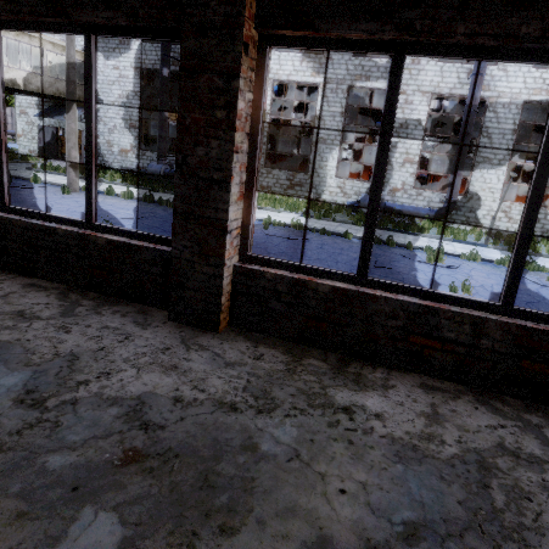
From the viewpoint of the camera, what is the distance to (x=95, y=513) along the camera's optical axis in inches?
84.6

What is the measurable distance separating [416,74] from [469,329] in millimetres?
20436

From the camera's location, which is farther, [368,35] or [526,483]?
[368,35]

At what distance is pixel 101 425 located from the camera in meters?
2.73

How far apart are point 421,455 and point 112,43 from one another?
29.7 metres

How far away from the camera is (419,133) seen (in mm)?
20275

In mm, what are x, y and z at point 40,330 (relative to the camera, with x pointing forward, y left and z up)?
(3822, 2155, -500)

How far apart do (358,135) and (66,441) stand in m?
40.1

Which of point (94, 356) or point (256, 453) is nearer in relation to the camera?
point (256, 453)

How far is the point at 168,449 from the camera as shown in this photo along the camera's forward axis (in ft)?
8.47

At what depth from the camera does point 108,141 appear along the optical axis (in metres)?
26.9

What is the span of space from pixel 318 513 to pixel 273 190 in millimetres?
22658

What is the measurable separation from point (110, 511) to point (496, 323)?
3.13 meters

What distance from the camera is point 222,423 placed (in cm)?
285

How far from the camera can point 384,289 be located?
3.71m

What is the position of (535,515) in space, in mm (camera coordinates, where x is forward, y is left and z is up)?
(2324, -1554, -1419)

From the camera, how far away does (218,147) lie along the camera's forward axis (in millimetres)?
3545

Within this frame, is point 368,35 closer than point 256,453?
No

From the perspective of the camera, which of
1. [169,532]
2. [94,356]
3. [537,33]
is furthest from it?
[94,356]

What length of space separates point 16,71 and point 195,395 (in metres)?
26.3

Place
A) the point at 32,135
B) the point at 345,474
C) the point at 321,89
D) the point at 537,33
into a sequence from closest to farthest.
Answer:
the point at 345,474 < the point at 537,33 < the point at 321,89 < the point at 32,135

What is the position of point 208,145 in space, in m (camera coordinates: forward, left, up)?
(3.57, 0.59, 1.21)

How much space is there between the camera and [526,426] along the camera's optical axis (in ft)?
10.2
